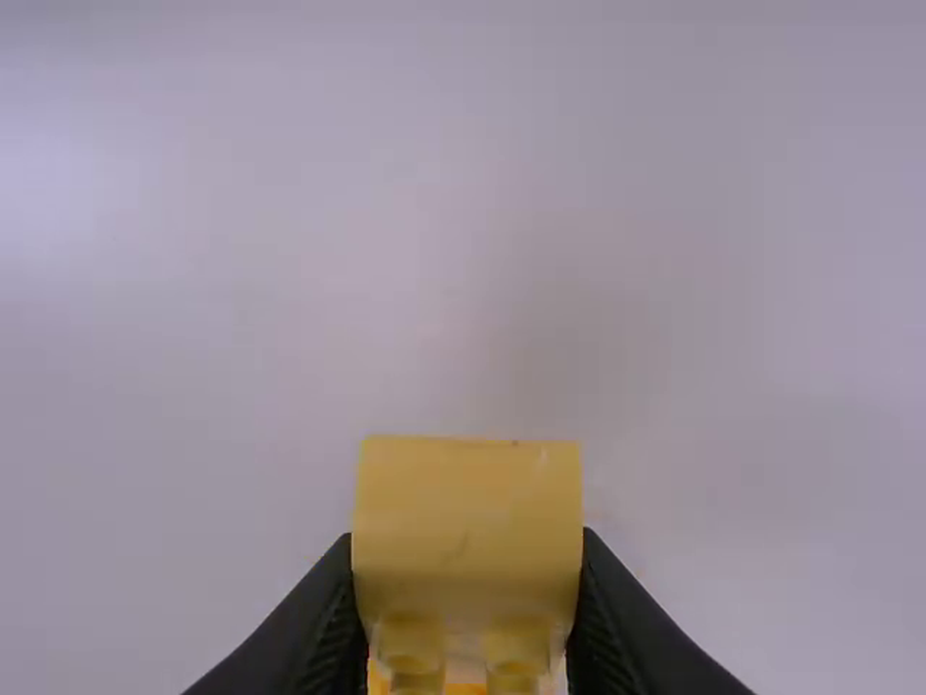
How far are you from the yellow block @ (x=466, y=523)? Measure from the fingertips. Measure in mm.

About 20 mm

